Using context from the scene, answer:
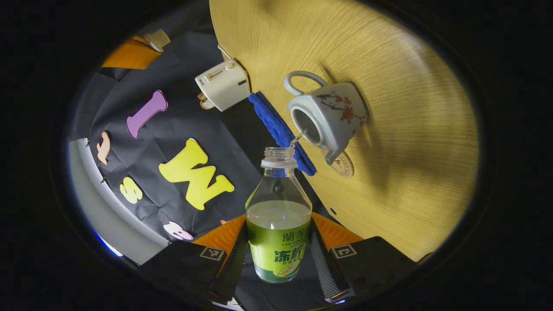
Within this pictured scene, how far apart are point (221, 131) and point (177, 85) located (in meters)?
0.354

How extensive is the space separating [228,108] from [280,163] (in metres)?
0.551

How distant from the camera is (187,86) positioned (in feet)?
1.452

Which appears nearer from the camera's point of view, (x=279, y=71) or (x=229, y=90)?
(x=279, y=71)

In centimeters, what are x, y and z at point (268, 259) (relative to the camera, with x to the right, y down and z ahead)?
(-0.7, 10.5, 9.1)

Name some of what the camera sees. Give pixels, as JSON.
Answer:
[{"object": "tabletop", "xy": [410, 129]}]

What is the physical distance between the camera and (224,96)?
0.375 metres

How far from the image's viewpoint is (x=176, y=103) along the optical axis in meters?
0.474

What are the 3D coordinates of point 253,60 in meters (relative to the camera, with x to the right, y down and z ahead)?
(-0.058, -0.281, 0.265)

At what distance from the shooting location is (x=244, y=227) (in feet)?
0.356

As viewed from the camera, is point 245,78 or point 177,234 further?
point 177,234

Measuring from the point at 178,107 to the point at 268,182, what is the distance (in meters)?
0.658

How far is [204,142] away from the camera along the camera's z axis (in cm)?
55.1

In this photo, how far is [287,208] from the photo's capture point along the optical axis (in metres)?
0.096

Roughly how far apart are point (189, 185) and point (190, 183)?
18mm

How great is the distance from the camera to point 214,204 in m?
0.611

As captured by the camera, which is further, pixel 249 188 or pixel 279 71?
pixel 249 188

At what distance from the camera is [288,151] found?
0.108m
